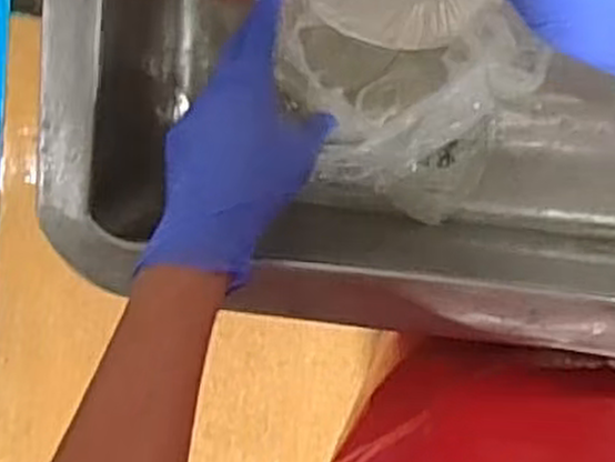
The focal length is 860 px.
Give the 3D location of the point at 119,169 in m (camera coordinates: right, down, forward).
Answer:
(-0.130, -0.043, 0.593)

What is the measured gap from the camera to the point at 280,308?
1.849 feet

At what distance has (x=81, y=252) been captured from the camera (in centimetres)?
58.3

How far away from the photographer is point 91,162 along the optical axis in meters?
0.563

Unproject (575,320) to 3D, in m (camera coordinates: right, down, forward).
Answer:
(0.164, 0.054, 0.536)

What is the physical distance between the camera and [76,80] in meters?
0.548

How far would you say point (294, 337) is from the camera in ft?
4.995

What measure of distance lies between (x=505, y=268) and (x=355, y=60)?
8.58 inches

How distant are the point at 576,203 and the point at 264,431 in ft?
3.190

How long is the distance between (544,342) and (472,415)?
2.74 inches

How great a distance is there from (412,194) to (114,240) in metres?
0.233

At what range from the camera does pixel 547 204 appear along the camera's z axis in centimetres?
71.3

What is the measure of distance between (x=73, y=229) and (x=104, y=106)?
0.279 ft

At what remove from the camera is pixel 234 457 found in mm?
1569

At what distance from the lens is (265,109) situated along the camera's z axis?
0.525 m

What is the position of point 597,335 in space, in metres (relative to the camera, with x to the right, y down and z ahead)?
(0.177, 0.063, 0.535)

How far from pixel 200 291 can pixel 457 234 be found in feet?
1.045

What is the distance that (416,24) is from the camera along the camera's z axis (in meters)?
0.397
